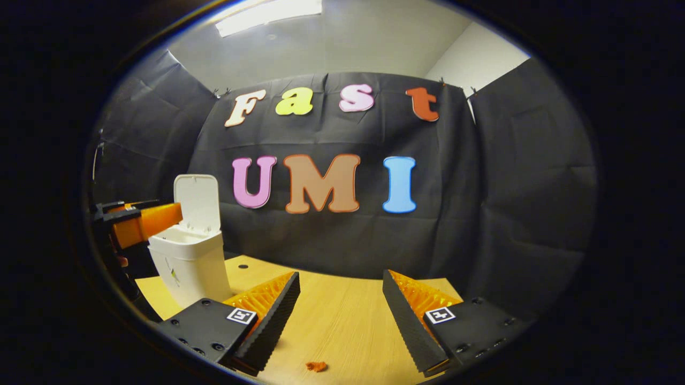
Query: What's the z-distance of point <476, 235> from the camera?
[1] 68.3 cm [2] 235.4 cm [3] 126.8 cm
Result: [1]
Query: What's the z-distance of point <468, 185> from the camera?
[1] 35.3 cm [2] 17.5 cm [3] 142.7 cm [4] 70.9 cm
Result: [4]
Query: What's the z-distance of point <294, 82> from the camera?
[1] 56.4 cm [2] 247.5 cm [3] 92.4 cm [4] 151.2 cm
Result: [3]
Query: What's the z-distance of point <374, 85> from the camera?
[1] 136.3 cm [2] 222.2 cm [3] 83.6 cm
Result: [3]
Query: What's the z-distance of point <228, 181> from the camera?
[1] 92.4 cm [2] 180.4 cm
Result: [1]
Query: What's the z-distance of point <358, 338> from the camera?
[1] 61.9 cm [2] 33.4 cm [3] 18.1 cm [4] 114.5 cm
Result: [2]
